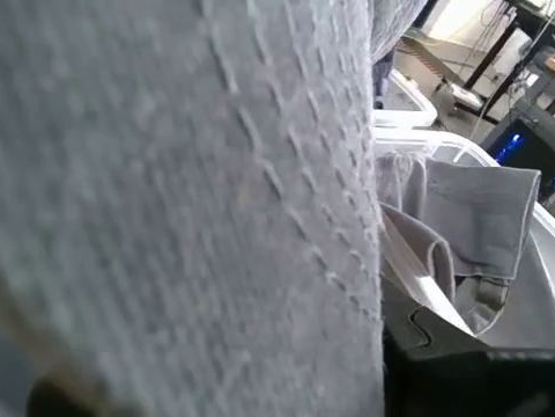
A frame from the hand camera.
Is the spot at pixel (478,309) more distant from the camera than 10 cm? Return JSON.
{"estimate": true}
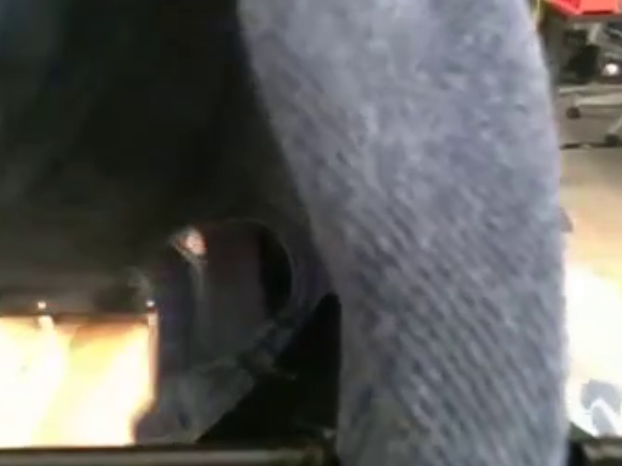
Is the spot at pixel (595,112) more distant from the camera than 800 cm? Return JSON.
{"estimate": false}
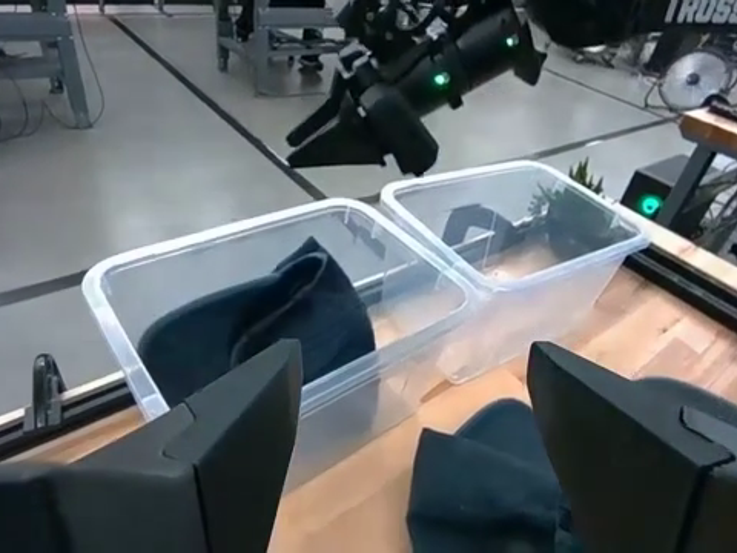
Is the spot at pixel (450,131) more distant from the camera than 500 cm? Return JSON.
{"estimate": false}
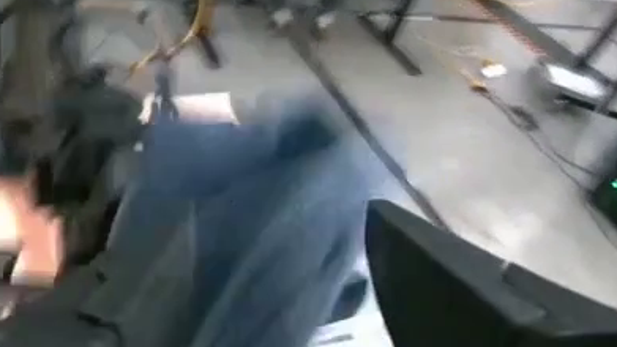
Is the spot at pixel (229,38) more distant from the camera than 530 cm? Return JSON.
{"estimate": false}
